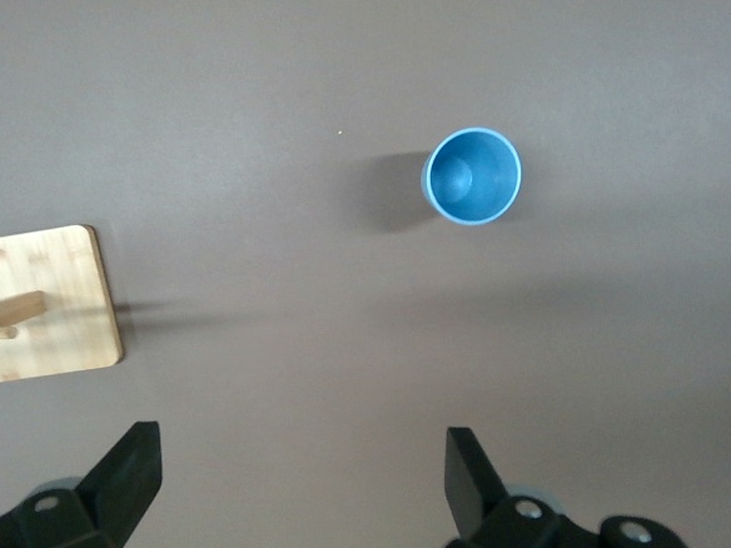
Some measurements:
gripper centering move for the light-blue cup at pixel (473, 170) ... 15.2 centimetres to the right and 13.5 centimetres up
fingers to the light-blue cup at pixel (473, 170) forward along the gripper's pointing direction ... 34.2 centimetres
